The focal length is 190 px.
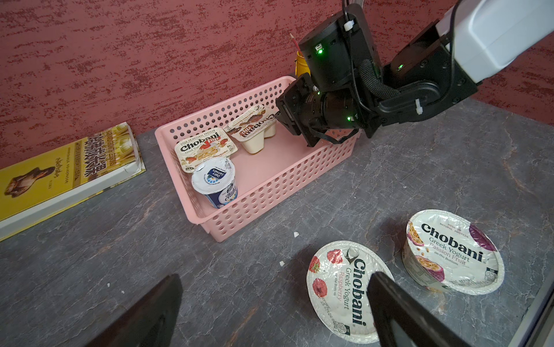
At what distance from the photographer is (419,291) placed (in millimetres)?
253

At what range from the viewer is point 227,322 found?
0.815 feet

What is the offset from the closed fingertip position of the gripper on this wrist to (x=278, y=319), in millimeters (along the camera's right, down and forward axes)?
(4, 125, 151)

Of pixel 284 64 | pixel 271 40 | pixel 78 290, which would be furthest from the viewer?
pixel 284 64

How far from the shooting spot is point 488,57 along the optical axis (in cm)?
15.4

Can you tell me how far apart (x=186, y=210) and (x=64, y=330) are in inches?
8.60

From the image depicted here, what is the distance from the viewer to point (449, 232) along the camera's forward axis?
24.5 cm

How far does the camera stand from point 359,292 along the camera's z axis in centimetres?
21.7

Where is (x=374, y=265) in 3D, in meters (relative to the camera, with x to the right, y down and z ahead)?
(0.116, 0.103, 0.228)

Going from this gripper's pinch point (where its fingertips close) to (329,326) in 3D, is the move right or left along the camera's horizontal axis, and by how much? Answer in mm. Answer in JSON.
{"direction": "right", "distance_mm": 53}

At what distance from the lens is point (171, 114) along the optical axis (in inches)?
22.79

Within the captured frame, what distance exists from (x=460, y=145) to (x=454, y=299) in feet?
1.018

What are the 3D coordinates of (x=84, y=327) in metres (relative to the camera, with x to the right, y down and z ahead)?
(-0.253, 0.194, 0.257)

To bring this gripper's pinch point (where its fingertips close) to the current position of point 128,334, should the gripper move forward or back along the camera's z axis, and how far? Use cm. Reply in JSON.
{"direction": "back", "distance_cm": 3.3}

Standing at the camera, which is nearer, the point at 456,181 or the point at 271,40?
the point at 456,181

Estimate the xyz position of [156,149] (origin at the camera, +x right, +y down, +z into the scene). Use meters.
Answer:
(-0.297, -0.051, 0.486)

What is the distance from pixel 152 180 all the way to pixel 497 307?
0.584 meters

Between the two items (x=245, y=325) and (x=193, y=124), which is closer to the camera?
(x=245, y=325)

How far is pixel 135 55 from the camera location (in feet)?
1.505

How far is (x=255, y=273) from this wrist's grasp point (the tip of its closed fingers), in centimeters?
20.9

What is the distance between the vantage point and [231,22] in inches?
20.96

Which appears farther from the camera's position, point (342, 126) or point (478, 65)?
point (342, 126)

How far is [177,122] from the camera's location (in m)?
0.406

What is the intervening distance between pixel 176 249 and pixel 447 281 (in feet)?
1.191

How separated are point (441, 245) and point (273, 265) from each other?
217mm

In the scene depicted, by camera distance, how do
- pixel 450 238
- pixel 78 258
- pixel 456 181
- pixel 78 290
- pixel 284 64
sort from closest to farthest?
pixel 450 238 < pixel 78 290 < pixel 78 258 < pixel 456 181 < pixel 284 64

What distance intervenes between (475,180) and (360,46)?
0.342 metres
